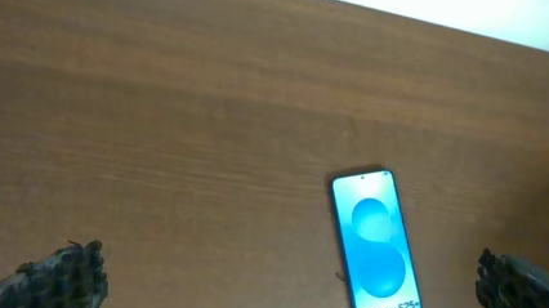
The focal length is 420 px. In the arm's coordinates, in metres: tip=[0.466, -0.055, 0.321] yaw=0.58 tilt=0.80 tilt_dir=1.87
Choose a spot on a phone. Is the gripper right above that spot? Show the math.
Phone: pixel (383, 286)
Spot straight below the gripper: (202, 259)
Gap right in the image ~ 0.187 m
Gap up in the image ~ -0.025 m
Image right, in the arm's axes = (cos(yaw), sin(yaw)) = (cos(0.58), sin(0.58)) = (0.836, 0.548)
Image up, in the arm's axes = (-sin(yaw), cos(yaw)) = (-0.548, 0.836)
Move = gap right * image right + gap up * image up = 0.187 * (0.836, 0.548) + (-0.025) * (-0.548, 0.836) = (0.170, 0.082) m
New position = tip + move = (0.466, -0.055) + (0.170, 0.082) = (0.636, 0.027) m
Distance to move = sqrt(0.170**2 + 0.082**2) = 0.189 m
Lined up (within 0.02 m)? 0.189 >= 0.02, so no
